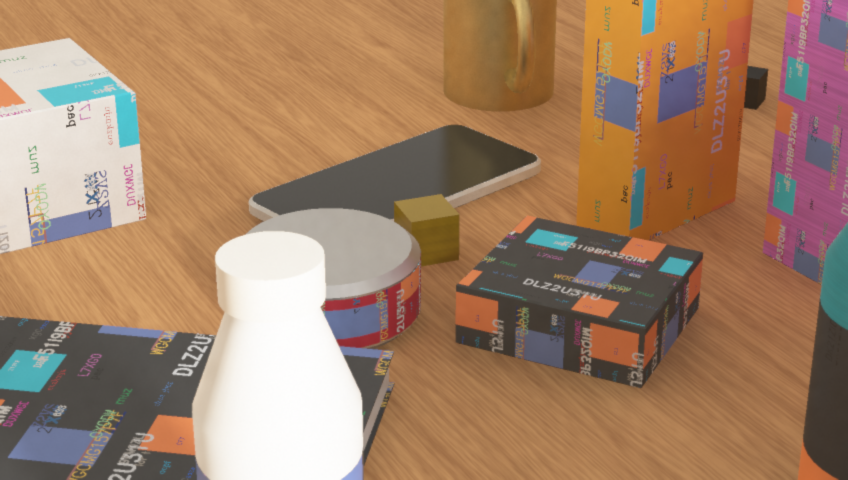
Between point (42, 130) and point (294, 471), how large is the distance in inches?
14.90

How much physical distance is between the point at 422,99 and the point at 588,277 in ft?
0.973

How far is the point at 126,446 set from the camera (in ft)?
2.016

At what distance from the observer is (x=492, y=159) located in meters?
0.876

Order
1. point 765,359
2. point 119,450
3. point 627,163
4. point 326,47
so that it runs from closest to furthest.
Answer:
point 119,450 → point 765,359 → point 627,163 → point 326,47

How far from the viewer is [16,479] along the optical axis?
0.595 metres

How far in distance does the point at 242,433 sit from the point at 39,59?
0.442 m

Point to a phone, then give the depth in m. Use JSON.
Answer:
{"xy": [406, 175], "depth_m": 0.857}

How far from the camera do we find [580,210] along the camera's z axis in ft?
2.668

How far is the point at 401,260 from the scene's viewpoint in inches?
27.99

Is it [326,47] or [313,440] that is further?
[326,47]

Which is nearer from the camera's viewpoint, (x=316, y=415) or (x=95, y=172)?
(x=316, y=415)

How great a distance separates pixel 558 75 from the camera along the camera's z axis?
1.012m

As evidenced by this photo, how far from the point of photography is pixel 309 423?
1.473ft

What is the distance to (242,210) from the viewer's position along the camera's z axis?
838mm

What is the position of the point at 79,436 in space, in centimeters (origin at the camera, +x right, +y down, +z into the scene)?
(-13.2, 7.5, 62.1)

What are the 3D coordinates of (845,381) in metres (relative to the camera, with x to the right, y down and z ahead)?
(0.141, 0.047, 0.544)

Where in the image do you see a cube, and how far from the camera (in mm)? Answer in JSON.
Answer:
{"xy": [431, 227], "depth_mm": 774}

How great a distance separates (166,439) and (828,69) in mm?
335
